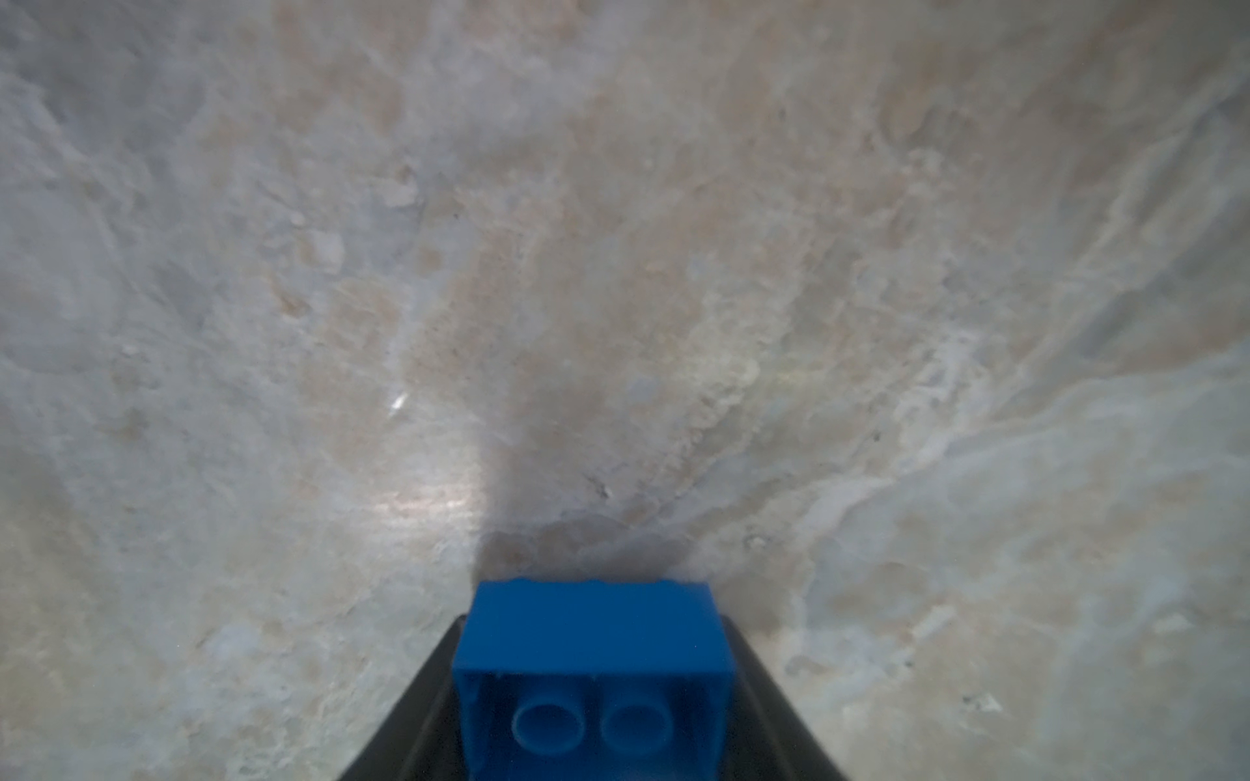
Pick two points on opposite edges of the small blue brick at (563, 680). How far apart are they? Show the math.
True span ≈ 4.6 cm
Edge pixels: (454, 680), (732, 680)
Span in pixels = 732 − 454 = 278 px
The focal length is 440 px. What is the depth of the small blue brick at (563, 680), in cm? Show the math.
Distance from the camera = focal length × true span ÷ span in pixels = 440 × 4.6 ÷ 278 = 7.3 cm
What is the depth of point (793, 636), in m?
0.101
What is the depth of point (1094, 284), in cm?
7.6
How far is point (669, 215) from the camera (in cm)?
7.4
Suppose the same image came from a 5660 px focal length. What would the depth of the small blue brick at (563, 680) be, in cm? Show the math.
Distance from the camera = focal length × true span ÷ span in pixels = 5660 × 4.6 ÷ 278 = 93.7 cm
